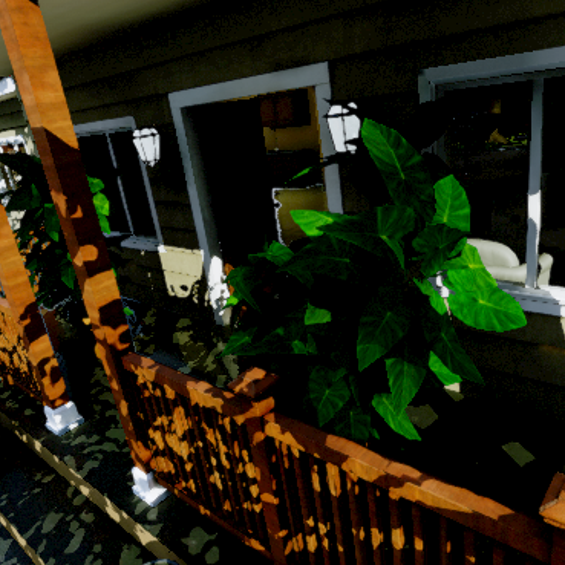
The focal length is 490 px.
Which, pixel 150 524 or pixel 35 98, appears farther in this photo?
pixel 150 524

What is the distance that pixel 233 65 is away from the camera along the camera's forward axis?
12.2 feet

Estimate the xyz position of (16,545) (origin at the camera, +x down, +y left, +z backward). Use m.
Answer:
(1.72, 1.74, -3.22)

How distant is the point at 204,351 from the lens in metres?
4.52

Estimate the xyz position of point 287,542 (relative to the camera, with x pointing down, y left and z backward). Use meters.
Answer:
(1.12, -0.02, -2.10)

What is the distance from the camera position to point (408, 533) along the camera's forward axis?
238 centimetres

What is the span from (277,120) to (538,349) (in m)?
10.1

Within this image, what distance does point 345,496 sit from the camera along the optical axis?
2656 mm

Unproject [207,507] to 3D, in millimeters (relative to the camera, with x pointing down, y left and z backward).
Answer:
(1144, 379, -2487)

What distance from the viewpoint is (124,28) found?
13.6ft

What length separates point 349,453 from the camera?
1608 mm

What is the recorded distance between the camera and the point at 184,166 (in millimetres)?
4505

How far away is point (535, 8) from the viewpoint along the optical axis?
2.33m

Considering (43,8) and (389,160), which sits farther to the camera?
(43,8)

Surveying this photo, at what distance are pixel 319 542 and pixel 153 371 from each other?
1172 millimetres

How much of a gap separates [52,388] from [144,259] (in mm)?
2304

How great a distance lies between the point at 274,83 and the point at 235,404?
245 centimetres

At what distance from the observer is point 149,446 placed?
2755mm

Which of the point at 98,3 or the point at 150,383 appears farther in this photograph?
the point at 98,3

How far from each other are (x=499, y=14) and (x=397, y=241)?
1.71m

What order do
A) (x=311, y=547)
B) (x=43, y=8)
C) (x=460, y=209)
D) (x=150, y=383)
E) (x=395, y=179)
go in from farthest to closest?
1. (x=43, y=8)
2. (x=150, y=383)
3. (x=311, y=547)
4. (x=460, y=209)
5. (x=395, y=179)

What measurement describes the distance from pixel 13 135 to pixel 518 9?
355 inches

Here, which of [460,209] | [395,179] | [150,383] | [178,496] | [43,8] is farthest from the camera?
[43,8]
